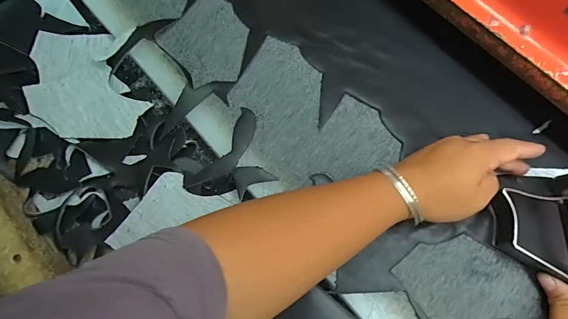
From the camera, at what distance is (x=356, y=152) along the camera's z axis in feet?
1.239

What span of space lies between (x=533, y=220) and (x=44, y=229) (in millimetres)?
496

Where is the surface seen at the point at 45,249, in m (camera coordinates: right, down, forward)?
(-0.233, 0.088, 0.339)

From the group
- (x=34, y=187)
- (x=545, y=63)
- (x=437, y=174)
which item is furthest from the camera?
(x=34, y=187)

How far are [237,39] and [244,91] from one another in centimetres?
7.1

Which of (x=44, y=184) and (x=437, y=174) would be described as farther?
(x=44, y=184)

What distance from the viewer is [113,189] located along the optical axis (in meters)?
0.374

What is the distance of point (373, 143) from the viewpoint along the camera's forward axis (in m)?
0.381

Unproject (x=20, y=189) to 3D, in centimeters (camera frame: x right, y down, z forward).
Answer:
(-27.6, 3.1, 36.3)

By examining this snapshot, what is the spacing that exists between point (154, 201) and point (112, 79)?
0.575 feet

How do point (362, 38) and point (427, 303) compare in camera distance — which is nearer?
point (427, 303)

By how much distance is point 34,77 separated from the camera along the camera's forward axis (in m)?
0.423

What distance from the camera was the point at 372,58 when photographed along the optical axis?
1.359 feet

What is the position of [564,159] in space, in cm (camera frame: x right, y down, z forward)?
(29.9, 0.0, 37.0)

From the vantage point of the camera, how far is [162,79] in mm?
417

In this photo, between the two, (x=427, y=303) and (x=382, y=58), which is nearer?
(x=427, y=303)

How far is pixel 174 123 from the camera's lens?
1.310 feet

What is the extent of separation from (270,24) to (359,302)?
1.085 feet

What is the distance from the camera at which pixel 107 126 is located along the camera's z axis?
41.0 centimetres

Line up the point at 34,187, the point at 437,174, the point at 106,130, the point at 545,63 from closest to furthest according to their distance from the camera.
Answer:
the point at 437,174 → the point at 545,63 → the point at 34,187 → the point at 106,130

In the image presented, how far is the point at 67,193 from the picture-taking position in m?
0.363

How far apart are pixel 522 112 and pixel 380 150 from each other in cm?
16.7

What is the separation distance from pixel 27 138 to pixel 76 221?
113 mm
